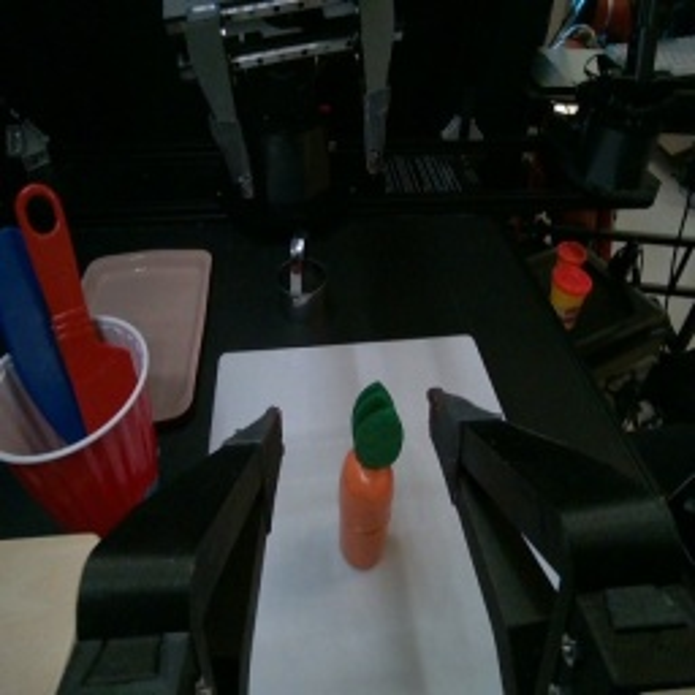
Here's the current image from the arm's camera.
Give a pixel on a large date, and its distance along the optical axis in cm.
No large date in view, so I can't say.
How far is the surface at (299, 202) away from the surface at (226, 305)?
approx 16.4 cm
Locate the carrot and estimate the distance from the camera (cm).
(362, 490), 26.4 cm
